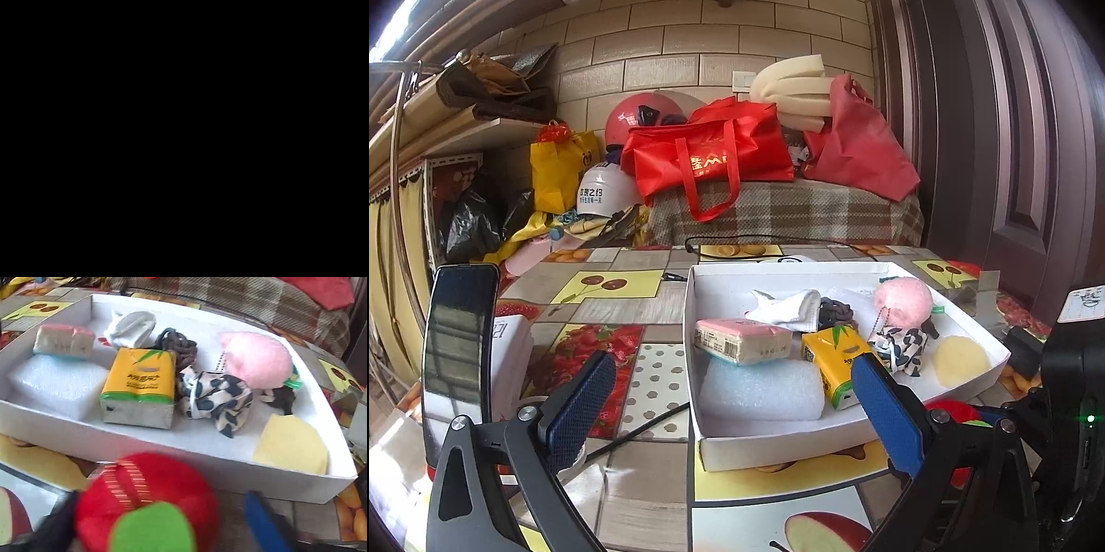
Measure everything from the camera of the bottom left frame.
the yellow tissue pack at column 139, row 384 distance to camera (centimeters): 16
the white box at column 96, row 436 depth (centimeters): 11
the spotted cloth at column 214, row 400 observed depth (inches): 6
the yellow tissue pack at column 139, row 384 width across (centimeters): 5
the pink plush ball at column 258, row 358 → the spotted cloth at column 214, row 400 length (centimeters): 6
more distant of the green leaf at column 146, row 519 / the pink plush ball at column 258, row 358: pink plush ball
